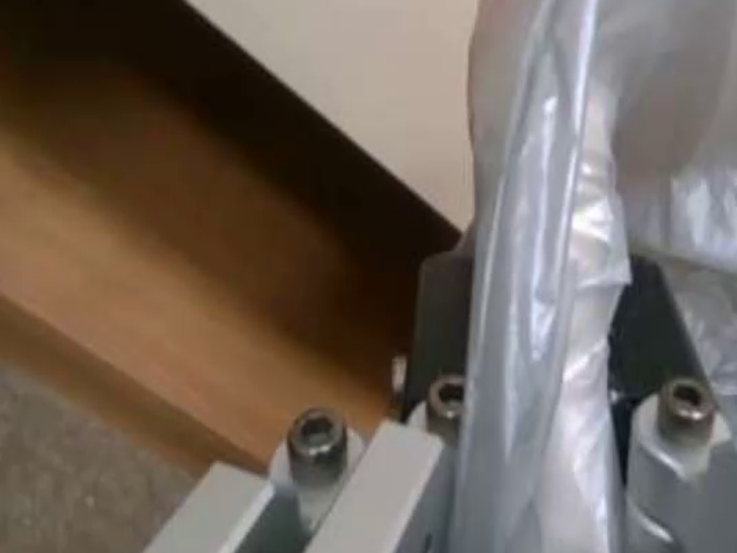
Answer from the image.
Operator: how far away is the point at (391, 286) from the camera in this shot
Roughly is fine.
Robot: Roughly 24 in.
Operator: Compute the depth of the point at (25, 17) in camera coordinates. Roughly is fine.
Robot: Roughly 21 in.
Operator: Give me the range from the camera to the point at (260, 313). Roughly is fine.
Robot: Roughly 20 in.
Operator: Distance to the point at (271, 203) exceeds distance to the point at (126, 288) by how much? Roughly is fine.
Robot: Roughly 4 in.
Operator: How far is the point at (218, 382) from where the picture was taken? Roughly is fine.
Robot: Roughly 19 in.
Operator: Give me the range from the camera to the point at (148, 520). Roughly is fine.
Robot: Roughly 19 in.
